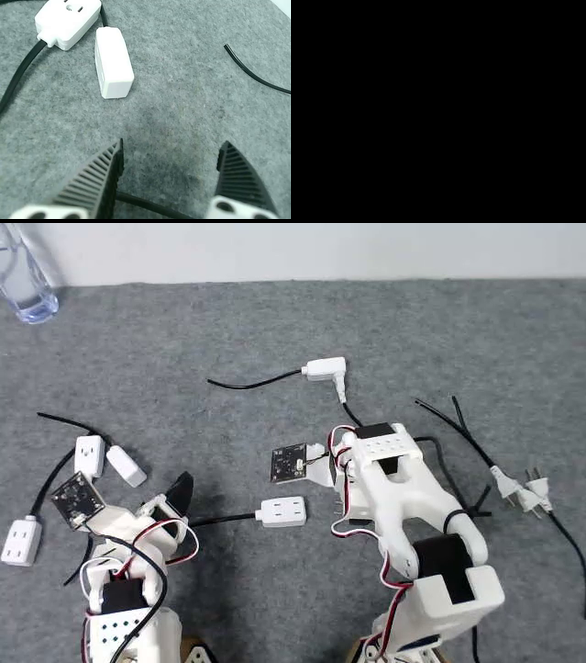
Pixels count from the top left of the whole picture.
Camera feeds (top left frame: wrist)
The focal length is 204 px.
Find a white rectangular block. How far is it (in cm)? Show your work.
Location: (112, 64)
Edges: (106, 26), (120, 98)
Apparent span = √((120 − 106)² + (98 − 26)²) = 73 px
True span ≈ 5.5 cm
Depth = focal length × true span ÷ apparent span = 204 × 5.5 ÷ 73 = 15.4 cm
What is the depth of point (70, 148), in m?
0.145
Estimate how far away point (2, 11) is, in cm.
15.6
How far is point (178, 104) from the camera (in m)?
0.196
